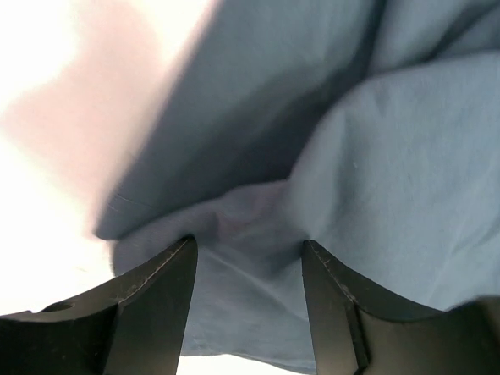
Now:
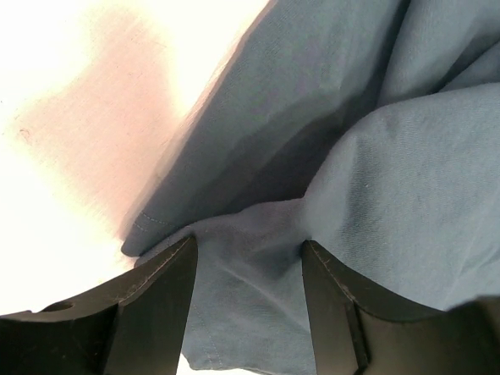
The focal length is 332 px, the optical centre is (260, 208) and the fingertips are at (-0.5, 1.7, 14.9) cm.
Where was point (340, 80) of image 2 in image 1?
[324, 50]
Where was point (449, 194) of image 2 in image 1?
[440, 172]
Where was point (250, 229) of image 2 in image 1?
[235, 215]
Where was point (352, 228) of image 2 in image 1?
[340, 209]
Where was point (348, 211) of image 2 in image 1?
[336, 191]
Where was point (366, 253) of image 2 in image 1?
[355, 235]
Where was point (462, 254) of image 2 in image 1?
[453, 235]
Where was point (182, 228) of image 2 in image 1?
[165, 215]
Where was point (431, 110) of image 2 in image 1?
[423, 83]
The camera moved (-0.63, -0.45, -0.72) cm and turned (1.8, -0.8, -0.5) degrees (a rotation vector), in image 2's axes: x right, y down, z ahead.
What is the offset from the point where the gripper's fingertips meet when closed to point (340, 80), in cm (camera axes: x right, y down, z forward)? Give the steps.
Same point in image 1: (324, 50)
Lens distortion: small
With the camera's turn undone = (324, 50) rotated by (-1.8, 0.8, 0.5) degrees = (329, 63)
Shift in y = 63 - 80 = -17 px
Pixels from centre = 63 - 208 = -145 px
Depth = (focal length * move down - pixels from centre * move ahead) / shift = (332 * (-0.45) - (-145) * (-0.72)) / (-17) = (-149.4 - 104.4) / (-17) = -253.8 / (-17) = 14.9 cm
Right of the camera = (x - centre x) * depth / focal length = (340 - 260) * 14.9 / 332 = 3.6 cm
Down from the camera = (y - centre y) * depth / focal length = (80 - 208) * 14.9 / 332 = -5.7 cm
From the fingertips = (right, down, depth) - fingertips = (3.6, -5.7, 14.9) - (-0.5, 1.7, 14.9) = (4.1, -7.4, 0.0) cm
Is that point where the fingertips would close? no
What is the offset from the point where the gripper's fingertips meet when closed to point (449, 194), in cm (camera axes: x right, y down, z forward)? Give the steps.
Same point in image 1: (440, 172)
Lens distortion: small
With the camera's turn undone = (440, 172) rotated by (-1.8, 0.8, 0.5) degrees = (446, 184)
Shift in y = 184 - 194 = -10 px
Pixels from centre = 184 - 208 = -24 px
Depth = (focal length * move down - pixels from centre * move ahead) / shift = (332 * (-0.45) - (-24) * (-0.72)) / (-10) = (-149.4 - 17.28) / (-10) = -166.68 / (-10) = 16.7 cm
Right of the camera ≈ 9.7 cm
Down from the camera ≈ -0.7 cm
From the fingertips = (right, down, depth) - fingertips = (9.7, -0.7, 16.7) - (-0.5, 1.7, 14.9) = (10.2, -2.4, 1.8) cm
Is that point where the fingertips would close? no
